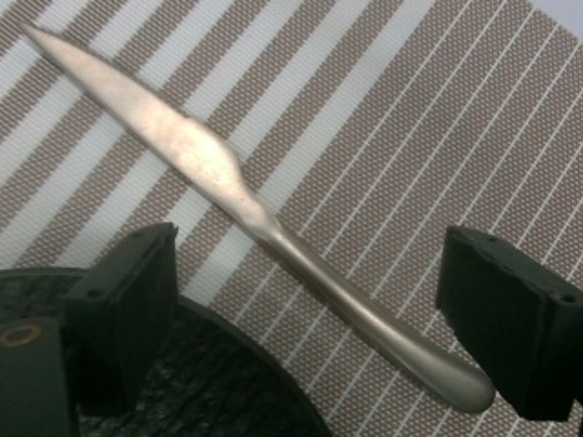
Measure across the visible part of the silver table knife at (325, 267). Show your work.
Real size ≈ 22.3 cm
Edges: (63, 36), (485, 409)
Size in pixels = √((485 − 63)² + (409 − 36)²) = 563 px
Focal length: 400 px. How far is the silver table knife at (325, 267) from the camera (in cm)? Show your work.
Distance = focal length × real size ÷ size in pixels = 400 × 22.3 ÷ 563 = 15.8 cm
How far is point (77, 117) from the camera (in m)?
0.16
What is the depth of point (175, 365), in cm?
13.5
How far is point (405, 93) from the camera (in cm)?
17.1
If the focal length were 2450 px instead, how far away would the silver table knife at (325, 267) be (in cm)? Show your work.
Distance = focal length × real size ÷ size in pixels = 2450 × 22.3 ÷ 563 = 97.0 cm
